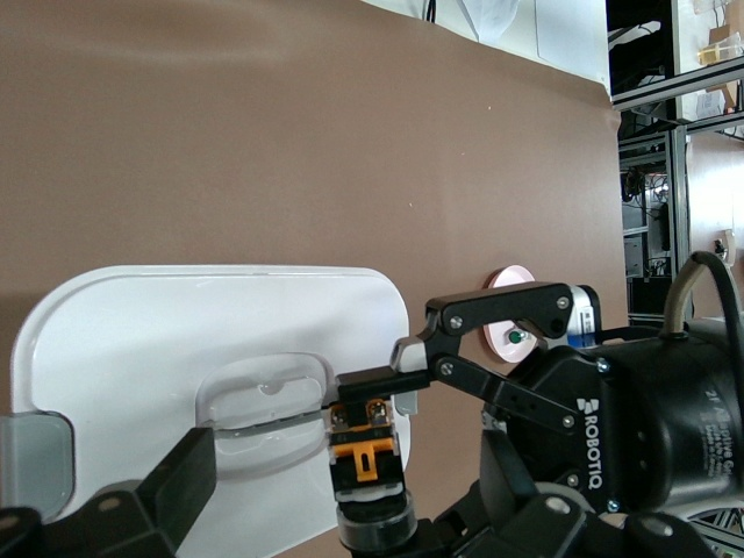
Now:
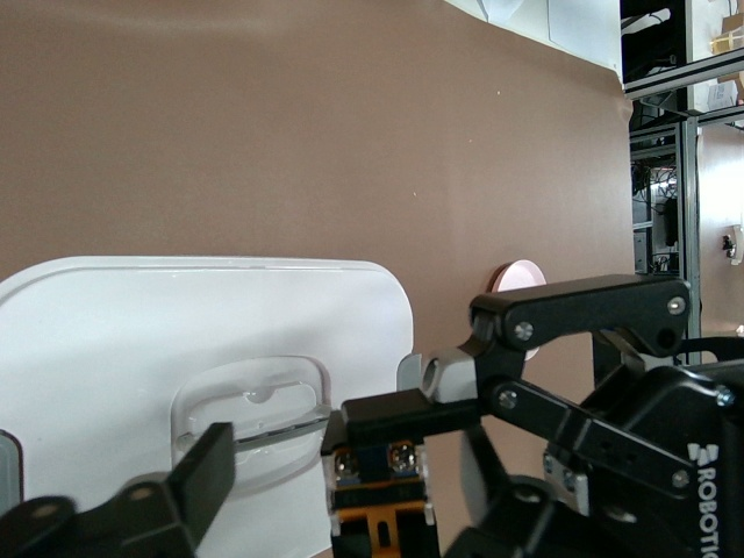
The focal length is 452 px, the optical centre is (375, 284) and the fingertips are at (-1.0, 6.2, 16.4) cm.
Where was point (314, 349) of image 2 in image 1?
[319, 347]
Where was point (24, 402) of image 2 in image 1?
[76, 392]
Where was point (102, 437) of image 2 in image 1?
[139, 422]
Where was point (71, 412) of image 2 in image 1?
[113, 399]
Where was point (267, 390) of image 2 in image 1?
[278, 383]
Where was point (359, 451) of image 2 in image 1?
[346, 405]
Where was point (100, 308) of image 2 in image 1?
[135, 311]
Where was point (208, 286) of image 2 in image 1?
[226, 291]
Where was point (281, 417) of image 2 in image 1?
[291, 408]
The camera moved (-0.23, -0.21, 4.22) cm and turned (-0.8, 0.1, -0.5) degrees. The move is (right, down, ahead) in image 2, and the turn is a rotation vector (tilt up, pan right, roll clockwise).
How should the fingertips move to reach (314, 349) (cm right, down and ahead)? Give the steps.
Match in image 1: (319, 347)
Lens distortion: small
Corrected for the turn = (319, 347) rotated by (0.8, -0.1, 0.5) degrees = (318, 340)
Parallax in y = 340 - 349 = -9 px, too small to triangulate
Depth by eye ≈ 35.2 cm
Right of the camera = (x - centre x) · depth / focal length = (314 - 375) · 35.2 / 452 = -4.8 cm
Down from the camera = (y - centre y) · depth / focal length = (349 - 284) · 35.2 / 452 = 5.1 cm
From the fingertips = (right, down, depth) - fingertips = (-4.8, 5.1, 35.2) - (-1.0, 6.2, 16.4) = (-3.8, -1.1, 18.8) cm
Between the fingers? no
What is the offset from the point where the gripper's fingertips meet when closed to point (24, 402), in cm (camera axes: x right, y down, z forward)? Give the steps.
Match in image 1: (76, 392)
Lens distortion: small
Corrected for the turn = (76, 392) rotated by (0.8, -0.1, 0.5) degrees = (75, 383)
Parallax in x = 75 - 24 = 51 px
Pixels from centre = 75 - 375 = -300 px
Depth = (focal length · move right - pixels from centre · move ahead) / parallax = (452 · (-0.23) - (-300) · 4.22) / 51 = (-103.96 - (-1266)) / 51 = 1162.04 / 51 = 22.8 cm
Right of the camera ≈ -17.9 cm
Down from the camera ≈ 6.1 cm
From the fingertips = (right, down, depth) - fingertips = (-17.9, 6.1, 22.8) - (-1.0, 6.2, 16.4) = (-16.9, -0.1, 6.4) cm
Between the fingers? no
